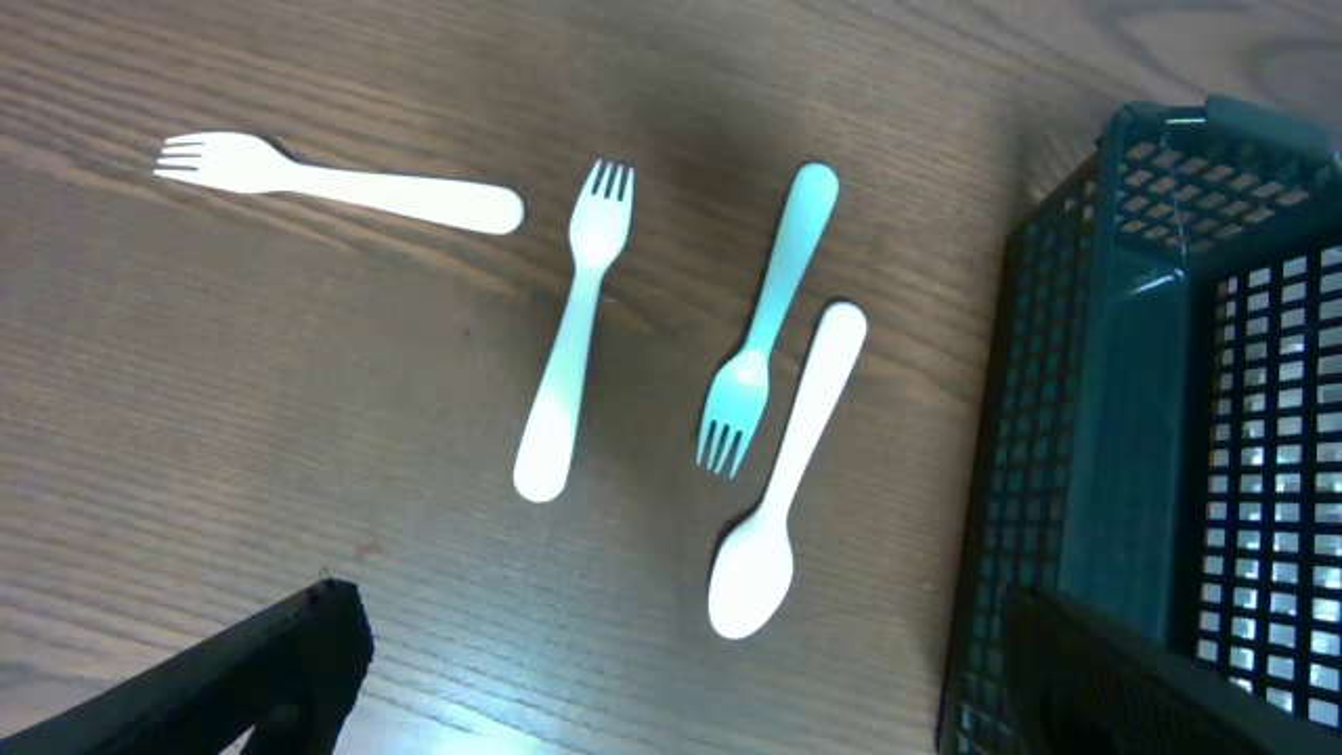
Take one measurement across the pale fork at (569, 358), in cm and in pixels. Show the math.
Actual size ≈ 16.1 cm
Edge pixels: (536, 502), (614, 163)
Size in pixels = √((614 − 536)² + (502 − 163)²) = 348 px
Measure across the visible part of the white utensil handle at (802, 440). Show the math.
Actual size ≈ 10.5 cm
Edge pixels: (776, 516), (851, 305)
Size in pixels = √((851 − 776)² + (516 − 305)²) = 224 px
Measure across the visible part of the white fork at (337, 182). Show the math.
Actual size ≈ 15.9 cm
Edge pixels: (165, 148), (520, 219)
Size in pixels = √((520 − 165)² + (219 − 148)²) = 362 px
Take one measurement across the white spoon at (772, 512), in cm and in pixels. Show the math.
Actual size ≈ 16.0 cm
Edge pixels: (730, 639), (842, 302)
Size in pixels = √((842 − 730)² + (639 − 302)²) = 355 px
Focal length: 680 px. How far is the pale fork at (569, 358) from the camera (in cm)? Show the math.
Depth = focal length × actual size / size in pixels = 680 × 16.1 / 348 = 31.5 cm
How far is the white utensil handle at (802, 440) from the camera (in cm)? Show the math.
Depth = focal length × actual size / size in pixels = 680 × 10.5 / 224 = 31.9 cm
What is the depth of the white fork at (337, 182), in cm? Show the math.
Depth = focal length × actual size / size in pixels = 680 × 15.9 / 362 = 29.9 cm
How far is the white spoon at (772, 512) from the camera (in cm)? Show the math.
Depth = focal length × actual size / size in pixels = 680 × 16.0 / 355 = 30.6 cm
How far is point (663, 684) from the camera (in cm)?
28.5
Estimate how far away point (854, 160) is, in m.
0.344
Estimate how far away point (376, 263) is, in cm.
30.2
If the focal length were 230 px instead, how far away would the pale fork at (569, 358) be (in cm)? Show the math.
Depth = focal length × actual size / size in pixels = 230 × 16.1 / 348 = 10.6 cm
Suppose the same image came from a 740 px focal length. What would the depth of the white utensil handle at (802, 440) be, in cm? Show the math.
Depth = focal length × actual size / size in pixels = 740 × 10.5 / 224 = 34.7 cm
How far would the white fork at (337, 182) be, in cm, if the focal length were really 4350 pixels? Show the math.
Depth = focal length × actual size / size in pixels = 4350 × 15.9 / 362 = 191.1 cm
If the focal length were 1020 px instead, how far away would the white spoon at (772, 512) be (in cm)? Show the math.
Depth = focal length × actual size / size in pixels = 1020 × 16.0 / 355 = 46.0 cm
